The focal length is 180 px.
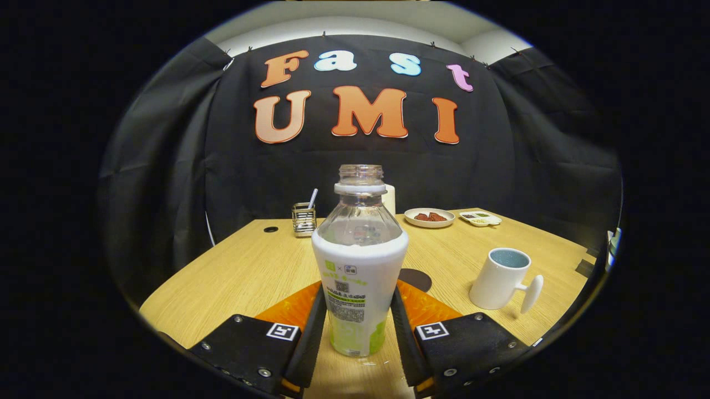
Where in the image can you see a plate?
(429, 218)

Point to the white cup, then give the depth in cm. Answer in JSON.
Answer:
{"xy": [502, 280], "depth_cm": 16.4}

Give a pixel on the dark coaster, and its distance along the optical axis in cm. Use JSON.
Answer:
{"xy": [419, 279], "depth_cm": 28.5}

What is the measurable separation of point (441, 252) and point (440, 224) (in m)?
0.19

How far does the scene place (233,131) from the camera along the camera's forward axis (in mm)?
654

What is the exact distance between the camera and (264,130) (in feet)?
2.23

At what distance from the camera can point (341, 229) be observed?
94mm

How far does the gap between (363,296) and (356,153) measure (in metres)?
0.71

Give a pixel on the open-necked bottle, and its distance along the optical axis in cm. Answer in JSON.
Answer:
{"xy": [358, 277], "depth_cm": 9.0}

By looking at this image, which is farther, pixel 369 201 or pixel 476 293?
pixel 476 293

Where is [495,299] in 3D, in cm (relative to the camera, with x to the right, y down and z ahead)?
(18.8, 14.9, 16.7)

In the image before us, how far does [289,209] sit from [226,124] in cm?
62.2

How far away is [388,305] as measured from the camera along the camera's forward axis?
11.3cm

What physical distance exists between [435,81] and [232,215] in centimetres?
134.4

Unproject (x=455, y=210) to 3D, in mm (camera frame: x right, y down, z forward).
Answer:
(459, 19, 792)

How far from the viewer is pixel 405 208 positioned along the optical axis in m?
0.81

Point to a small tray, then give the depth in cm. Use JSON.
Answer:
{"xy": [480, 219], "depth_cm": 58.3}

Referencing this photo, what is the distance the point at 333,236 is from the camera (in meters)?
0.09

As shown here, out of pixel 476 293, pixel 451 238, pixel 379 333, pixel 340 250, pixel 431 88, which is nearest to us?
pixel 340 250

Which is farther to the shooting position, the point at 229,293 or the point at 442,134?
the point at 442,134

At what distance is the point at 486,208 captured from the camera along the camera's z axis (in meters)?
0.90

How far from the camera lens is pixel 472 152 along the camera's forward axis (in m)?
0.81
